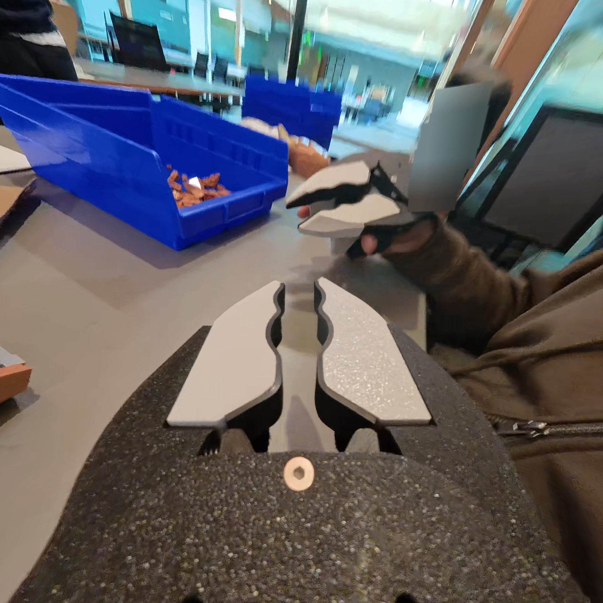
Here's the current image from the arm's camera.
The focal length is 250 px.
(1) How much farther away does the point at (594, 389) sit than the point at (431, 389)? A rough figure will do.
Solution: 0.1 m
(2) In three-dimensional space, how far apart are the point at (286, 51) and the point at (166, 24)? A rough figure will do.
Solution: 2.3 m
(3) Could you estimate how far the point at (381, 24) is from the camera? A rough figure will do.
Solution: 4.8 m
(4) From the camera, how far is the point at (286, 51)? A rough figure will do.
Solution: 4.9 m
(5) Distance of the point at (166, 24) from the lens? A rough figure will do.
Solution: 4.8 m
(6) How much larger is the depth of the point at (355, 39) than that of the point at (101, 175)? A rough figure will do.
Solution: 4.7 m
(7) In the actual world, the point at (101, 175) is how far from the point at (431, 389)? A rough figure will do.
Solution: 0.4 m
